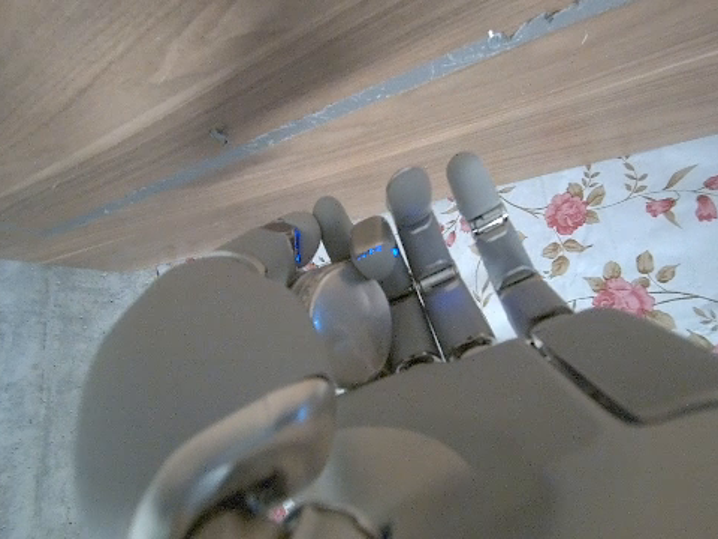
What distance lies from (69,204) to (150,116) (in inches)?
9.97

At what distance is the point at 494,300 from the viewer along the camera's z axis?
0.438 meters

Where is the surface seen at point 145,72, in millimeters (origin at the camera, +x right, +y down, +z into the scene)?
(-143, -121, 225)

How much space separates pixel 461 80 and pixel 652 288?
31.4cm

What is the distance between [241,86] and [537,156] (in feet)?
1.040

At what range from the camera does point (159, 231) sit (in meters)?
0.533

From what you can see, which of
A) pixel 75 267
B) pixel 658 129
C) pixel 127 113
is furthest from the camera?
pixel 75 267

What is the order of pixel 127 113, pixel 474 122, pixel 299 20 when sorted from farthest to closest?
pixel 474 122
pixel 127 113
pixel 299 20

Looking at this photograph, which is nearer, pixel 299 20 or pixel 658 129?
pixel 299 20

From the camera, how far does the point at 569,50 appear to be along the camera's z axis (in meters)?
0.236

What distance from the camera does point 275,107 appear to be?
0.268 meters

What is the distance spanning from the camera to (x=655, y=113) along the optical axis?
0.318 meters

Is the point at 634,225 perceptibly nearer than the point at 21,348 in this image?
Yes

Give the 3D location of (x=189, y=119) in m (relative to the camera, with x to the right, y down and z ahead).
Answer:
(-0.140, -0.113, 0.275)

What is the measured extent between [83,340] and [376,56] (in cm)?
80.0

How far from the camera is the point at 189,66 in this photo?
22.3cm

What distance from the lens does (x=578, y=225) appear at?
413 millimetres

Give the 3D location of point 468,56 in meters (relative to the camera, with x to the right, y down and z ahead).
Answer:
(0.074, -0.133, 0.233)

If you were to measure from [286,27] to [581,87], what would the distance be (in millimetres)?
232

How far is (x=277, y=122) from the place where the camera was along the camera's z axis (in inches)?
11.32

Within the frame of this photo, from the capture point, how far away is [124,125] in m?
0.276

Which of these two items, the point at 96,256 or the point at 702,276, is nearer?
the point at 702,276

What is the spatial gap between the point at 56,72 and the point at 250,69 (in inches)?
4.95
